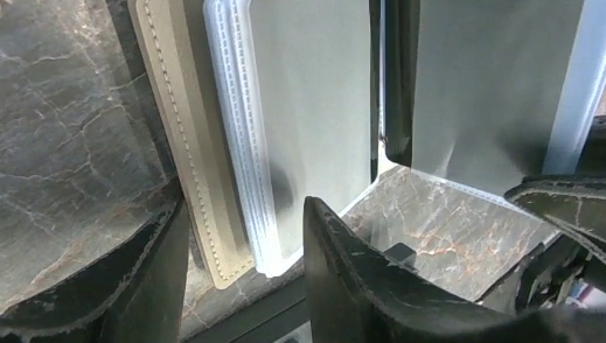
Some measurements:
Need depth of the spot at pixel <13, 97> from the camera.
approximately 10.4 centimetres

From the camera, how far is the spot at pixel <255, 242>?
approximately 15.3 centimetres

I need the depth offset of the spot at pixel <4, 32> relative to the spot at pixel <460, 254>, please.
approximately -21.1 centimetres

